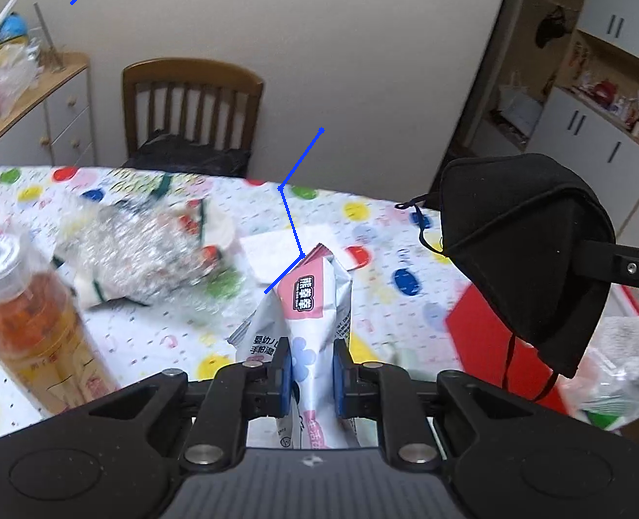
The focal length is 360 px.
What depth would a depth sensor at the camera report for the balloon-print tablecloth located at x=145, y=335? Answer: 12.7 inches.
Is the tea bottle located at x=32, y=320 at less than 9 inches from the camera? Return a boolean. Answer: True
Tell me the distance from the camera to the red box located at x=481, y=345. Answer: 13.8 inches.
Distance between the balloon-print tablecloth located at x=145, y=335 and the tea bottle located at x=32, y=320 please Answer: 7.2 inches.
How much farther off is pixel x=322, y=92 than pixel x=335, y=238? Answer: 24.1 inches.
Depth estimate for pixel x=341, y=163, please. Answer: 51.3 inches.
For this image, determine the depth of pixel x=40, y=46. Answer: 27.2 inches.
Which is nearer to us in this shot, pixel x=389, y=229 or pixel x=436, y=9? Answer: Pixel x=389, y=229.
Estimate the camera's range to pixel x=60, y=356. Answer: 6.4 inches.
